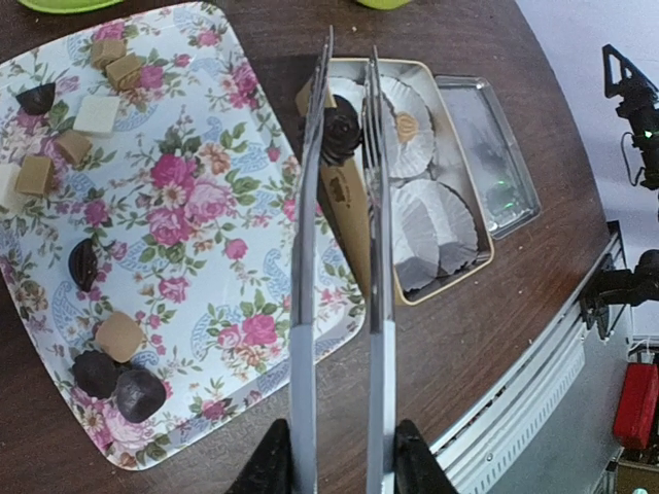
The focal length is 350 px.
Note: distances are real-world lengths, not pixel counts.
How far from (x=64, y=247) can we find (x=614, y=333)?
2.778 ft

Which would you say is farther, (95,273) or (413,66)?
(413,66)

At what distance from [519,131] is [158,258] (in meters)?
0.47

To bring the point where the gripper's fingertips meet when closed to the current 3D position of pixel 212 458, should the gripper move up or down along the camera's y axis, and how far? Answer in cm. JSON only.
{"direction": "down", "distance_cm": 8.8}

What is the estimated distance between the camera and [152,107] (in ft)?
0.68

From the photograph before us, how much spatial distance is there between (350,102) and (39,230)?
0.26 m

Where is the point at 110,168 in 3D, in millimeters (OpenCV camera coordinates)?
(-151, -58, 190)

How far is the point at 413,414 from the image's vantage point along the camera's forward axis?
0.942 ft

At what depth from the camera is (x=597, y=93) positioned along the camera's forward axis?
51.9 cm

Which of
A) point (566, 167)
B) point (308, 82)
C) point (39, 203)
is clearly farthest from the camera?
point (566, 167)

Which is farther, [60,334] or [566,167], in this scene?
[566,167]

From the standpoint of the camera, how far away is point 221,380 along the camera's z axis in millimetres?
212

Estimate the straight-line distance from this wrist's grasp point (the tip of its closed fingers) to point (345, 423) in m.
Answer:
0.18

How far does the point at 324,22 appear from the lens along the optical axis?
28.9 cm

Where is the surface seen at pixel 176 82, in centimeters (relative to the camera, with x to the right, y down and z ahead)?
(-12.0, -12.8, 21.6)

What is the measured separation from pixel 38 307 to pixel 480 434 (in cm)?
41.7

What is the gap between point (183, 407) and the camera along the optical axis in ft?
0.65

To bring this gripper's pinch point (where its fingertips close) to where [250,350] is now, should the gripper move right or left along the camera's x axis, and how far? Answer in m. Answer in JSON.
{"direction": "left", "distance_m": 0.061}

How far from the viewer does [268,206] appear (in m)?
0.24

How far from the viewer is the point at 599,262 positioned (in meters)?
0.53

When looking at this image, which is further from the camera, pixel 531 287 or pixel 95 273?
pixel 531 287

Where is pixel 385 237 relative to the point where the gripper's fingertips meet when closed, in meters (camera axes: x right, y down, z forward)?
(0.012, -0.058, 0.001)

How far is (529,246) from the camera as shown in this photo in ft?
1.32

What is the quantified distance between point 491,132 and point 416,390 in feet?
1.04

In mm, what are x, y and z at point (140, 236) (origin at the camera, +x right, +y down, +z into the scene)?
(-127, -13, 197)

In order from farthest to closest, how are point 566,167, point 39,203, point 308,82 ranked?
1. point 566,167
2. point 308,82
3. point 39,203

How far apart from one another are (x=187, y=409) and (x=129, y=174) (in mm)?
160
